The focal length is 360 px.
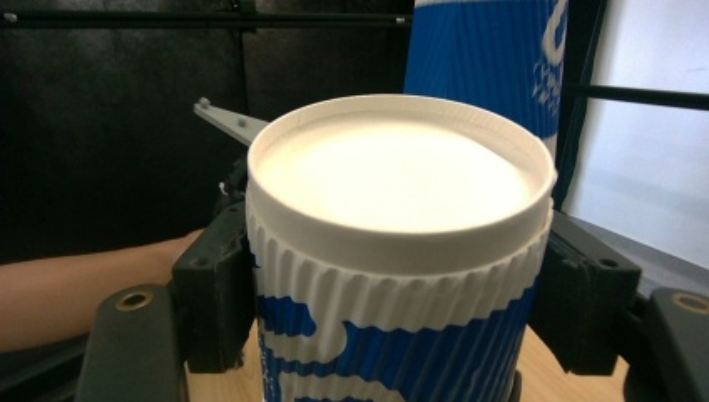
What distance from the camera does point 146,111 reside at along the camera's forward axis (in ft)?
3.53

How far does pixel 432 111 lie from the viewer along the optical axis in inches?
3.65

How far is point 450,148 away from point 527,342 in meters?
0.42

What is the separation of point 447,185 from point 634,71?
1.82 m

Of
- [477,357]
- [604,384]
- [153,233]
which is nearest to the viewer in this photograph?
[477,357]

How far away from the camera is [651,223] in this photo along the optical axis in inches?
60.60

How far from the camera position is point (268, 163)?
0.240 feet

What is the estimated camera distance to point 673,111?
4.591ft

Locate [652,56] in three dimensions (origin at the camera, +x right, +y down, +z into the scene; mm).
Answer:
(1144, -551, 1380)

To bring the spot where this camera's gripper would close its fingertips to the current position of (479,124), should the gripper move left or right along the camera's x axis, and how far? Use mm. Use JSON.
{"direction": "right", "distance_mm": 21}

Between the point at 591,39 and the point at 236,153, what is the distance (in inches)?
52.39

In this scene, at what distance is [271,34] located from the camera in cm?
117.4

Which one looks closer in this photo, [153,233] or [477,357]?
[477,357]

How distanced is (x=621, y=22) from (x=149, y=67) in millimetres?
1724

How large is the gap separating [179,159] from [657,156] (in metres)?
1.83

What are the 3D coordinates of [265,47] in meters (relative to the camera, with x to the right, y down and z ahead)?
(-0.290, -0.497, 1.182)

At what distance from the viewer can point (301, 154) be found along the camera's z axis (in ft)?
0.25

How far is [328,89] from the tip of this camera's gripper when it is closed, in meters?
1.27

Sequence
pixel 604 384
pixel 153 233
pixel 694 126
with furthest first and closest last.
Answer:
pixel 694 126 → pixel 153 233 → pixel 604 384

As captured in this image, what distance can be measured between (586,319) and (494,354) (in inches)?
0.83

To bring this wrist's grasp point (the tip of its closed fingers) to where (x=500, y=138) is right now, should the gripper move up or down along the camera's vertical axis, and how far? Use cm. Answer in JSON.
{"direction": "up", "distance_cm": 2.1}

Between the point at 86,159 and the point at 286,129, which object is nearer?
the point at 286,129

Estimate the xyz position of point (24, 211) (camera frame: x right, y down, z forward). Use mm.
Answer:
(-938, 33, 1027)

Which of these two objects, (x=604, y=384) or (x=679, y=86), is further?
(x=679, y=86)

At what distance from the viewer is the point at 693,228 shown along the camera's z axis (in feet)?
4.66

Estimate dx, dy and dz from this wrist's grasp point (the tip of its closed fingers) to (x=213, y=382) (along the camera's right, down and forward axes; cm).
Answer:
(-15.6, 18.4, 26.6)

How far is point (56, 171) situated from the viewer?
1022 millimetres
